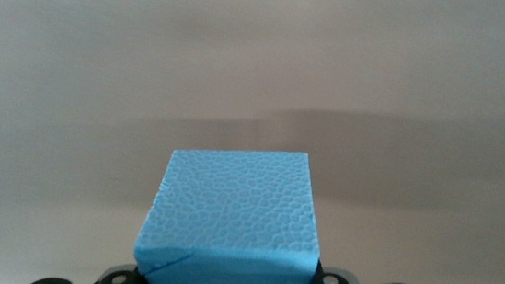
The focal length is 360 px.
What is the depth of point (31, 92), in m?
0.223
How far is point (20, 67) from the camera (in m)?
0.217
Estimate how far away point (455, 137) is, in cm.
20.3
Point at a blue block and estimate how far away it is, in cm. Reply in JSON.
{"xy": [228, 245], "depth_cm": 11.6}
